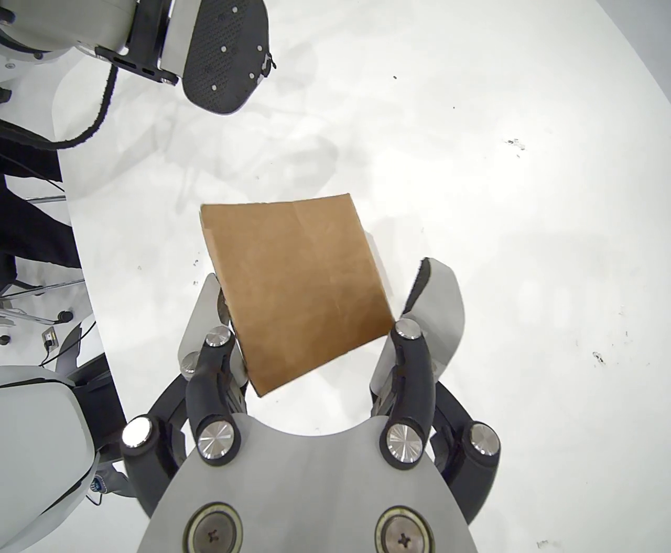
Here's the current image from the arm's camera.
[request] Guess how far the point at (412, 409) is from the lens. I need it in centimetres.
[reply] The depth is 6.3 centimetres.
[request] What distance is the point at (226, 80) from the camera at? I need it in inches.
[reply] Around 4.8 inches.
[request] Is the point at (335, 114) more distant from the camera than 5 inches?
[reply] Yes.
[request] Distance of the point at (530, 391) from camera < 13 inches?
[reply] Yes.
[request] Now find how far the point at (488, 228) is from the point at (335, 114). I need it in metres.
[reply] 0.163 metres or so.
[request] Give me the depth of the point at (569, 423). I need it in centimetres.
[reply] It's 16.9 centimetres away.
